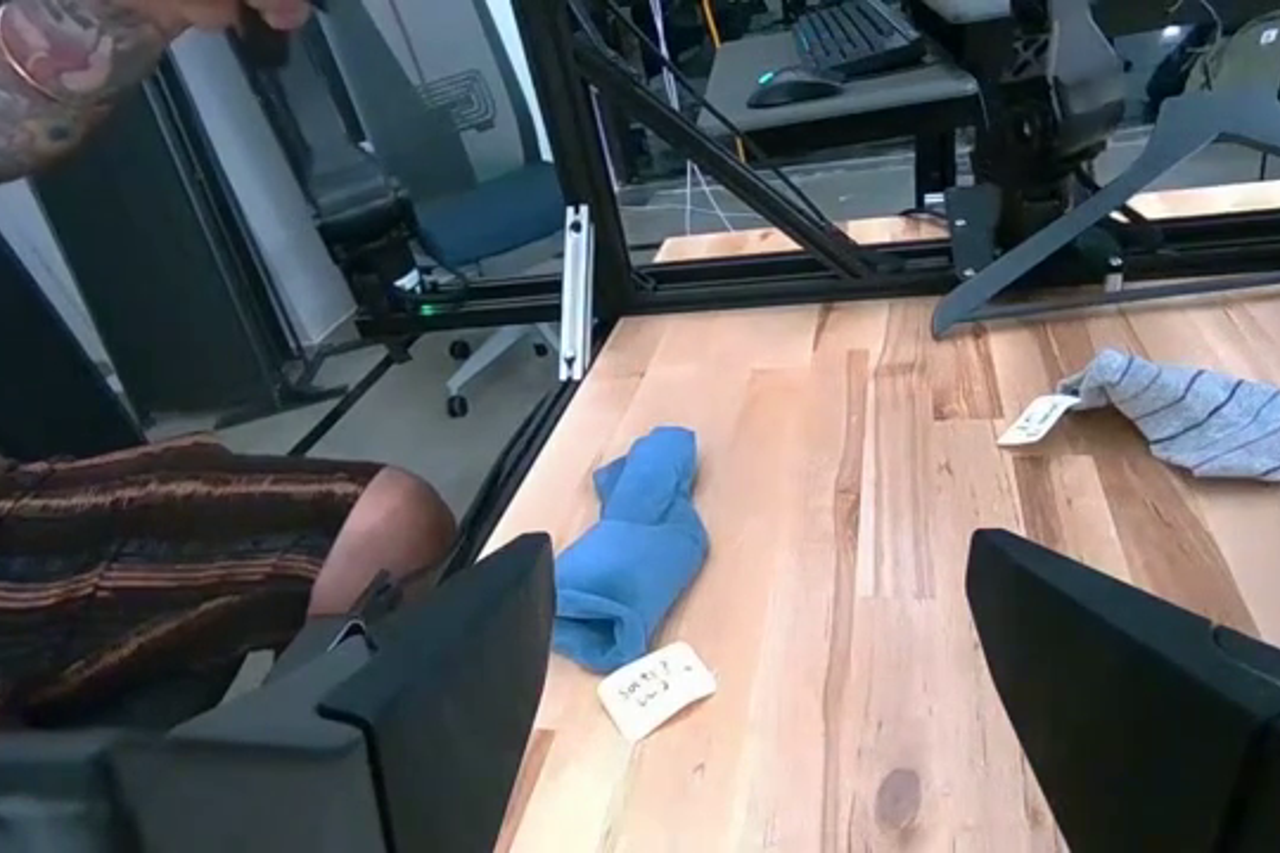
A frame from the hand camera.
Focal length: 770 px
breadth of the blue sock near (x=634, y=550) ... 66 mm
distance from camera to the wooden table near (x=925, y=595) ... 378 mm
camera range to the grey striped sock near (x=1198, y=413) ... 421 mm
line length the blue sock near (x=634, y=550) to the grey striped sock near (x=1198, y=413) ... 320 mm
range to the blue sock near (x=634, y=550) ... 403 mm
